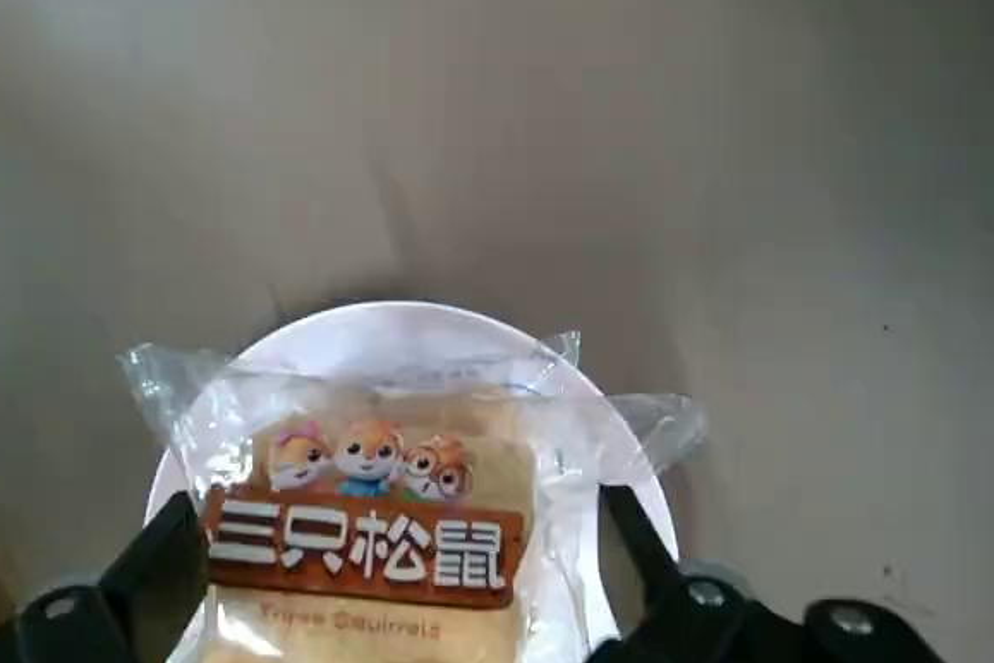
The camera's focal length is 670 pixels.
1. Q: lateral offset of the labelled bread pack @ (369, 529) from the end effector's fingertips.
Left 0.3 inches
